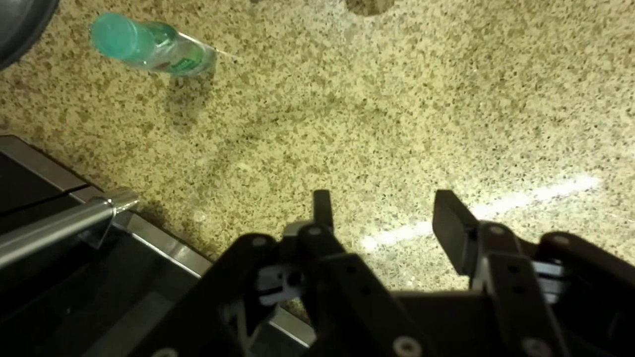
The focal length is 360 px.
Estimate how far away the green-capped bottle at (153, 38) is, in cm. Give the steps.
Actual size: about 2.9 cm
Endpoints: (148, 69), (157, 22)
Size in pixels = sqrt((157 - 148)^2 + (69 - 22)^2) = 48 px
Distance from the camera = focal length * actual size / size in pixels = 360 * 2.9 / 48 = 21.8 cm
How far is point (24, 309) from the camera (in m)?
0.211
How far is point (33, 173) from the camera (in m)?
0.280
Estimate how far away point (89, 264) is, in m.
0.253
